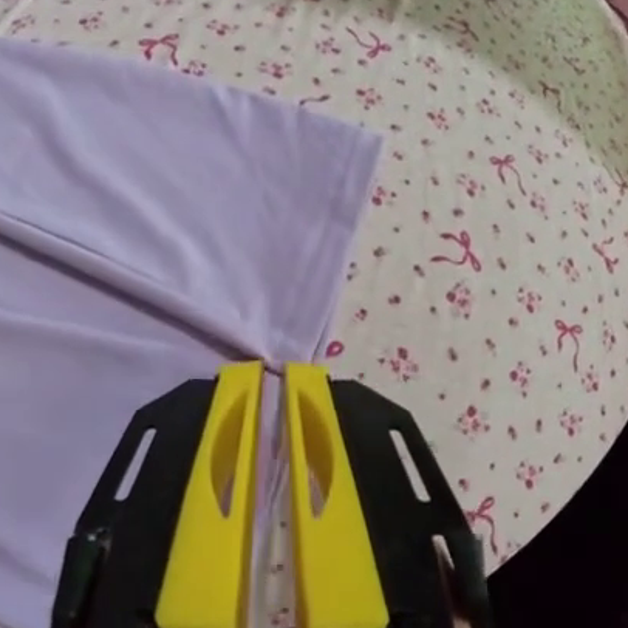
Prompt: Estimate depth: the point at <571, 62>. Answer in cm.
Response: About 45.5 centimetres from the camera.

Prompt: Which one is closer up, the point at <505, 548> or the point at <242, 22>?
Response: Should be the point at <505, 548>.

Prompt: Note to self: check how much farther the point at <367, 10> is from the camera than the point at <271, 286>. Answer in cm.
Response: By about 10.8 centimetres.

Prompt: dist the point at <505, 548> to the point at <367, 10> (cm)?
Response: My estimate is 47.0 centimetres.

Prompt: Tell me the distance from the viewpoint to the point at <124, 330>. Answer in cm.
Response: I'd estimate 22.7 centimetres.

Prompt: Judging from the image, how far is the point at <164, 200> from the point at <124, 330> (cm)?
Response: That's roughly 8.6 centimetres.

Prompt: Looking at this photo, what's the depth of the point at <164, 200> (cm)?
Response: The depth is 25.5 centimetres.

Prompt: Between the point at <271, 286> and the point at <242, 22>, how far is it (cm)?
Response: Just about 24.0 centimetres.

